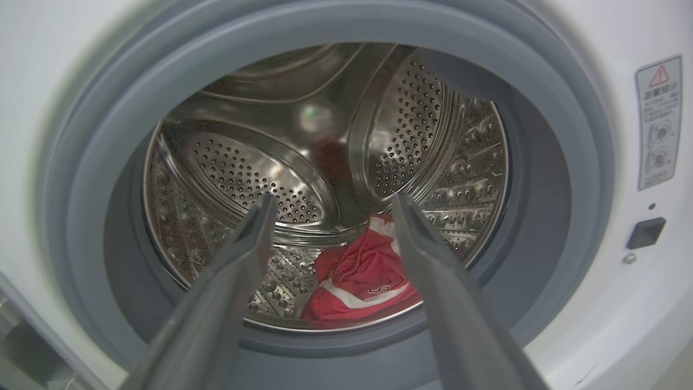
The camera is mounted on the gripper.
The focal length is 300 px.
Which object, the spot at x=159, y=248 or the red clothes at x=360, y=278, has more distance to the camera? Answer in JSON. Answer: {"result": "red clothes at x=360, y=278"}
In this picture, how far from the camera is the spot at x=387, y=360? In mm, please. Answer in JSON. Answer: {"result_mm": 296}
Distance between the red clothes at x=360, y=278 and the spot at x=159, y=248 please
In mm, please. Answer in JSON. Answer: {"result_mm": 234}
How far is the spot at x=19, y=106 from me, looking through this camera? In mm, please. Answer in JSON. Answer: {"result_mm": 111}
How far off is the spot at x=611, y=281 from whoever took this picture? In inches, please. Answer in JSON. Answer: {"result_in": 8.8}
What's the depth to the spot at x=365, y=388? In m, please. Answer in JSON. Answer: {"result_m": 0.277}
